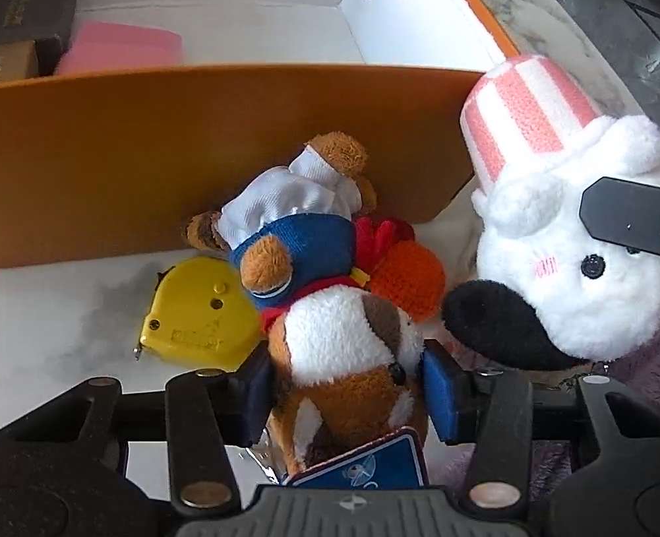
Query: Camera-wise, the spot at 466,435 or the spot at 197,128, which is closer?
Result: the spot at 466,435
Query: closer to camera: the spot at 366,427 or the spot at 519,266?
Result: the spot at 366,427
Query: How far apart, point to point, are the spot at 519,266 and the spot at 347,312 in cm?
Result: 6.0 cm
